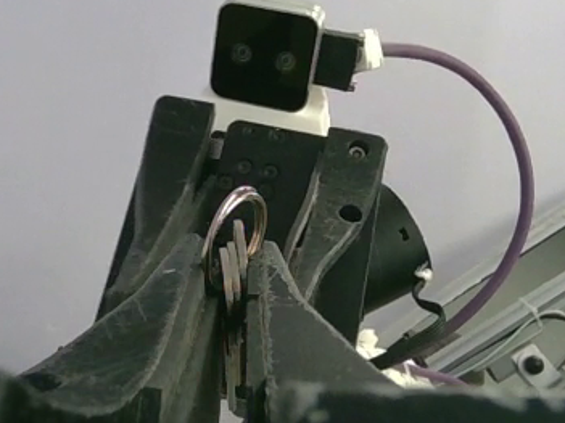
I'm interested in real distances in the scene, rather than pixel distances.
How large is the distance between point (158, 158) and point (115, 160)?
53.2cm

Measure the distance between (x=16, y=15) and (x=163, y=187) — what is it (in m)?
0.529

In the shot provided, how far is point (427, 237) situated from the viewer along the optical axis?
3.094ft

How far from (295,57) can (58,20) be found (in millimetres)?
493

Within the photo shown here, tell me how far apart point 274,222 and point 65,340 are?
64.4 cm

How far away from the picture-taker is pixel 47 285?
780 millimetres

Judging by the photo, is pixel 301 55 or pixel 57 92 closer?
pixel 301 55

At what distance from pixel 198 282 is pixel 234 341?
25 mm

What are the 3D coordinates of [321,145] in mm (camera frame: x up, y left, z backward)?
(24, -14, -255)

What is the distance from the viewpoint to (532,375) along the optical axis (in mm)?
873

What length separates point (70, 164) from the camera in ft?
2.429

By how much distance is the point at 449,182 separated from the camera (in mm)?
922

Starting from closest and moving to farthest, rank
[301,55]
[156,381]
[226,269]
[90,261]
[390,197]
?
[156,381] < [226,269] < [301,55] < [390,197] < [90,261]

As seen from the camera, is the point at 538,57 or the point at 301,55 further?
the point at 538,57

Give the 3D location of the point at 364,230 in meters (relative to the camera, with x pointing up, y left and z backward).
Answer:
(-0.006, -0.028, -0.244)

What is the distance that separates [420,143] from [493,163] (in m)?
0.115

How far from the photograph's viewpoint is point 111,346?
0.286 ft

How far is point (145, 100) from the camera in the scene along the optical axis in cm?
74.3

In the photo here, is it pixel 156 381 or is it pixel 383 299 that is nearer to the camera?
pixel 156 381

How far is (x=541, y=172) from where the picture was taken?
0.957 meters

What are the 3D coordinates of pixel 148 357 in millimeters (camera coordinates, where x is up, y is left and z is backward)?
(-17, 16, -83)

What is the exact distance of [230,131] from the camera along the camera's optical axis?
25.7cm

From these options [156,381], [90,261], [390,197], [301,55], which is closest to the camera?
[156,381]
